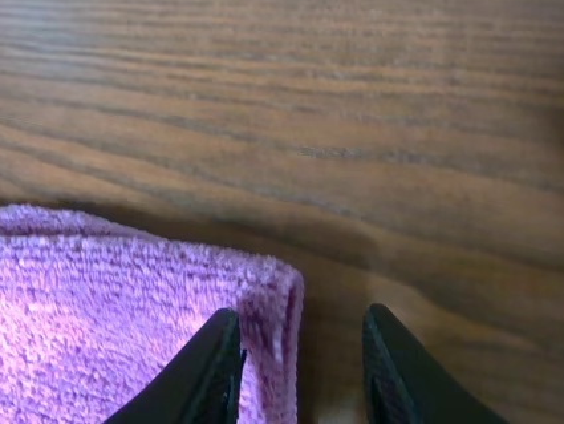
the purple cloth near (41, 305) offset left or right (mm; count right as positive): -79
